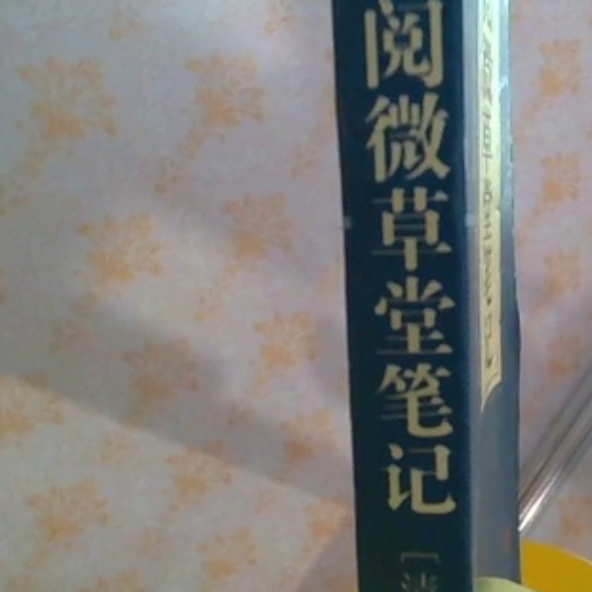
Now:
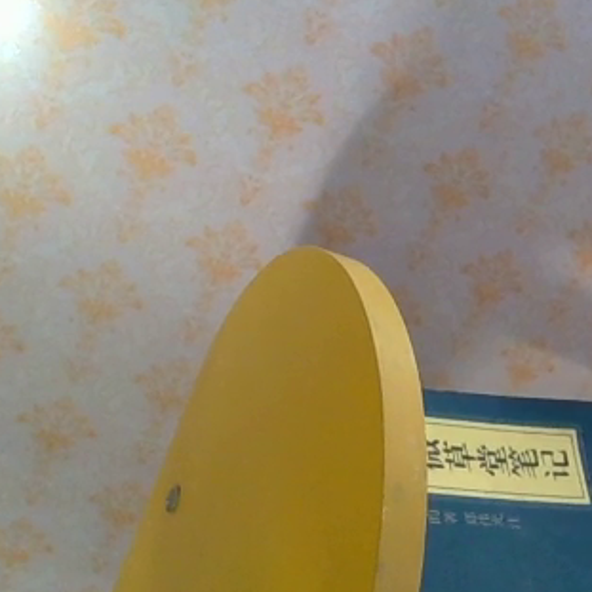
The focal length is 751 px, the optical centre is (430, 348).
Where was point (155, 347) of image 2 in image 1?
out of view
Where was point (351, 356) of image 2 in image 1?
out of view
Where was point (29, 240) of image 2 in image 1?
out of view
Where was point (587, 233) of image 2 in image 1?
[108, 231]
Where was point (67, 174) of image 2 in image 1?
out of view
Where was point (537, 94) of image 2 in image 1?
[22, 15]
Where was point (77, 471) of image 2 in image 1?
out of view
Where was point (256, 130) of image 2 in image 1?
out of view
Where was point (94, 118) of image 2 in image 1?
out of view
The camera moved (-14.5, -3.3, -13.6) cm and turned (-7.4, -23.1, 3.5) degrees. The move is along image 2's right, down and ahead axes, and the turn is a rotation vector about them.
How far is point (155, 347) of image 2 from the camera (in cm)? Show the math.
Match in image 1: out of view, so can't triangulate
Depth by eye ~ 58.8 cm
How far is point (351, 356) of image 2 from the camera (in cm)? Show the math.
Match in image 1: out of view, so can't triangulate
Depth by eye ~ 20.1 cm
